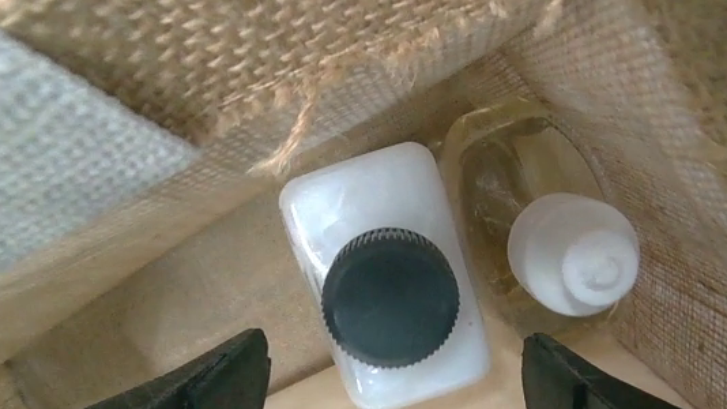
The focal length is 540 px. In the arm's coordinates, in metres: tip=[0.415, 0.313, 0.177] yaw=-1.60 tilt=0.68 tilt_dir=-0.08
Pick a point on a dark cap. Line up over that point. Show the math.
Dark cap: at (390, 300)
Where the gripper would land: (404, 334)
Gap right in the picture ≈ -0.003 m
Gap up in the picture ≈ 0.013 m
Picture right, in the arm's axes = (cos(yaw), sin(yaw)) = (cos(-1.60), sin(-1.60)) = (-0.029, -1.000)
Picture up, in the arm's axes = (-sin(yaw), cos(yaw)) = (1.000, -0.029)
Move = gap right * picture right + gap up * picture up = -0.003 * (-0.029, -1.000) + 0.013 * (1.000, -0.029) = (0.013, 0.003) m
New position = tip + move = (0.415, 0.313) + (0.013, 0.003) = (0.428, 0.316) m
Distance to move = sqrt(0.013^2 + 0.003^2) = 0.013 m
Lined up before moving (within 0.02 m)? 0.013 < 0.02, so yes
